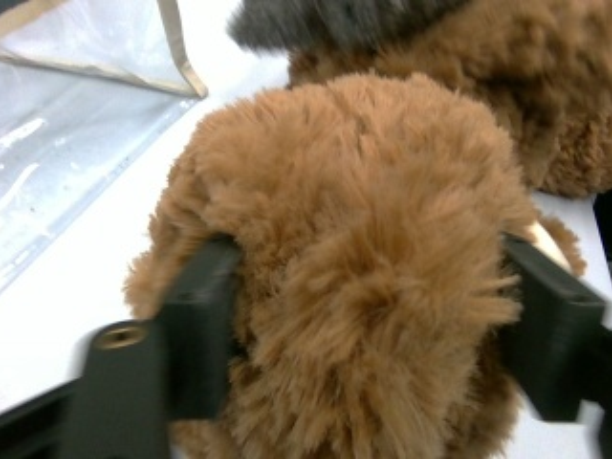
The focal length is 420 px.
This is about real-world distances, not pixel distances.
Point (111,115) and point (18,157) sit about 6.7 centimeters from each other.
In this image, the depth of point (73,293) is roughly 21.2 centimeters.
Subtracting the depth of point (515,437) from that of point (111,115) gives 15.0 centimeters.
